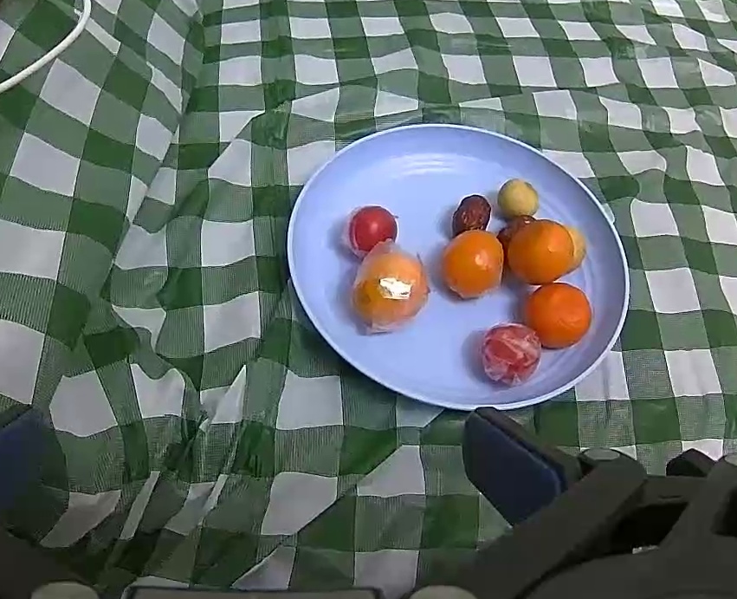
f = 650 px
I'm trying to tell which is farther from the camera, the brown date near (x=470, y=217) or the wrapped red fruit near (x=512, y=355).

brown date

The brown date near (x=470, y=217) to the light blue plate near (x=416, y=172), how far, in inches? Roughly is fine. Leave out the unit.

2

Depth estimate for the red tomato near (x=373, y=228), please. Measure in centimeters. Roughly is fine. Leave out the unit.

36

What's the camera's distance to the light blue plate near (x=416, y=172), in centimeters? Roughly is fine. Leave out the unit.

41

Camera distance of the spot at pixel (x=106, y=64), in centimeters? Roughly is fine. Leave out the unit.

34

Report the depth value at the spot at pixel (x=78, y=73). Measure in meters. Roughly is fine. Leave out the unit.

0.32

